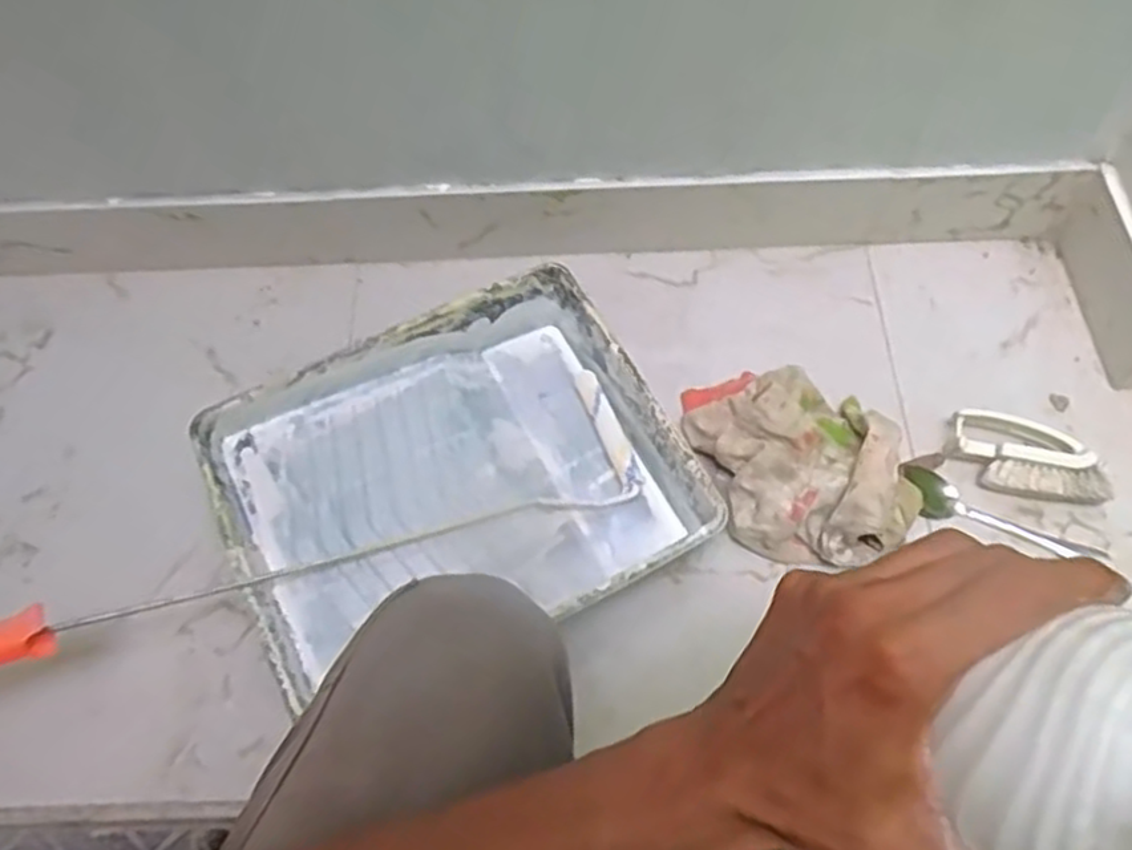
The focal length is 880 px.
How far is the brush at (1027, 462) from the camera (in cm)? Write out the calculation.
Opposite edges: (942, 449), (1111, 486)
True size across the view ≈ 14.3 cm
Size in pixels = √((1111 − 942)² + (486 − 449)²) = 173 px
Depth = focal length × true size ÷ size in pixels = 880 × 14.3 ÷ 173 = 72.7 cm
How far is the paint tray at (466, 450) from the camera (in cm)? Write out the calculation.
Opposite edges: (235, 572), (656, 399)
True size across the view ≈ 36.8 cm
Size in pixels = √((656 − 235)² + (572 − 399)²) = 455 px
Depth = focal length × true size ÷ size in pixels = 880 × 36.8 ÷ 455 = 71.2 cm
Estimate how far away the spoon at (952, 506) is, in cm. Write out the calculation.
Opposite edges: (903, 463), (1106, 559)
True size across the view ≈ 18.2 cm
Size in pixels = √((1106 − 903)² + (559 − 463)²) = 225 px
Depth = focal length × true size ÷ size in pixels = 880 × 18.2 ÷ 225 = 71.2 cm
